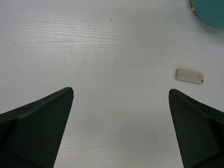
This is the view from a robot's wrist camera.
Does a 1 cm opening suffice to grasp the beige eraser at column 189, row 76 across its width?
A: No B: Yes
A: No
Guess the length of the beige eraser at column 189, row 76.
A: 9.6 cm B: 5.6 cm C: 28.3 cm D: 16.5 cm
B: 5.6 cm
The organizer at column 208, row 6 and the beige eraser at column 189, row 76: which one is nearer to the camera?
A: the beige eraser B: the organizer
B: the organizer
